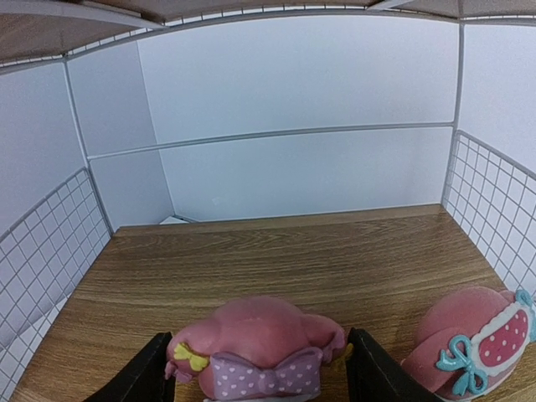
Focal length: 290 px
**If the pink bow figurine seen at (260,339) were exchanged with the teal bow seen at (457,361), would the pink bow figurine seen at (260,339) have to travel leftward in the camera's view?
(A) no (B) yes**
(A)

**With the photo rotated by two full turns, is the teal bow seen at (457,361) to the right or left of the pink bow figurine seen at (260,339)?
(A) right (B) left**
(A)

